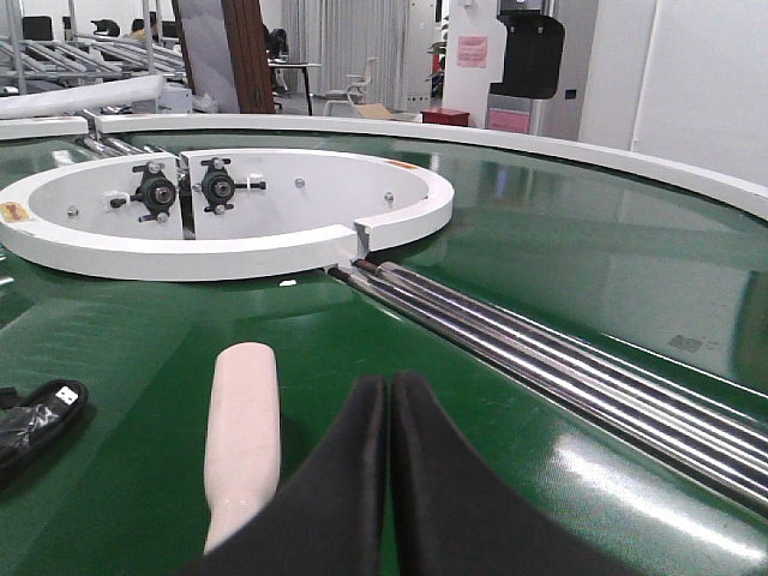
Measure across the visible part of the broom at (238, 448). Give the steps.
Physical span ≈ 3.9 cm
Endpoints: (205, 448), (281, 448)
Span in the image = 281 - 205 = 76 px
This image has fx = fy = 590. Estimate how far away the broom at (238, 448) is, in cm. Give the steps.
Distance = focal length * physical span / span in the image = 590 * 3.9 / 76 = 30.3 cm
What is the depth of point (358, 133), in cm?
168.6
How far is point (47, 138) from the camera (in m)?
1.397
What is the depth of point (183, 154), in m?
1.087
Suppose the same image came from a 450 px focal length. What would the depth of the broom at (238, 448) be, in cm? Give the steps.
Distance = focal length * physical span / span in the image = 450 * 3.9 / 76 = 23.1 cm
